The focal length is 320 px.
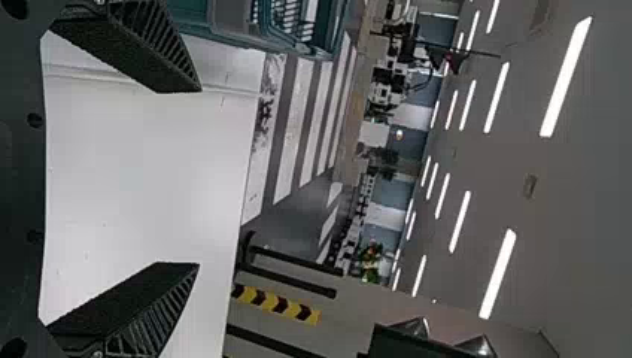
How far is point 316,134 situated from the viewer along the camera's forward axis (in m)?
4.547

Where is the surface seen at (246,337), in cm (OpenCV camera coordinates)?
(-37.3, 86.3, 173.0)

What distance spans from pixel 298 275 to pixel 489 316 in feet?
8.174

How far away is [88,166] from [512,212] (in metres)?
4.616

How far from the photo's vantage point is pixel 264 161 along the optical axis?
9.375 feet

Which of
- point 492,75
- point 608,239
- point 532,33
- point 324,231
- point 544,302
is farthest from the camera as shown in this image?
point 324,231

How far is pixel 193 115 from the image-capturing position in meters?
0.459

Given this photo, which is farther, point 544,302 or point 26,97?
point 544,302

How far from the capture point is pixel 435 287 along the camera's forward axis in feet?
22.383

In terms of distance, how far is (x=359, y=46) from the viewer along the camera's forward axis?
6.102 m

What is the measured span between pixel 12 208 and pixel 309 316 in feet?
8.444

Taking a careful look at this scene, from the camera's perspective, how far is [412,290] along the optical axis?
30.006ft

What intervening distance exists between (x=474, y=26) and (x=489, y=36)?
2509 mm

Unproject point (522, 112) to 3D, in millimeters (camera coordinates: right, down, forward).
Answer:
(2883, -908, 4484)

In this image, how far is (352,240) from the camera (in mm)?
11024

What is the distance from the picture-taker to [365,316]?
2636 mm

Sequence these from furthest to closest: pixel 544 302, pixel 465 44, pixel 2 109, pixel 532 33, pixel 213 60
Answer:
pixel 465 44, pixel 532 33, pixel 544 302, pixel 213 60, pixel 2 109

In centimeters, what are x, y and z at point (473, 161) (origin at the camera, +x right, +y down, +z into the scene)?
(313.2, -31.2, 642.5)

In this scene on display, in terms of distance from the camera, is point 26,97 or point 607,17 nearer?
point 26,97

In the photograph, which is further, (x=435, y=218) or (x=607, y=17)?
(x=435, y=218)

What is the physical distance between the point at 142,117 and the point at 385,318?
273.0 cm

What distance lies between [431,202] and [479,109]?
11.973 ft

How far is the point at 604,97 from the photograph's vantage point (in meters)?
2.756
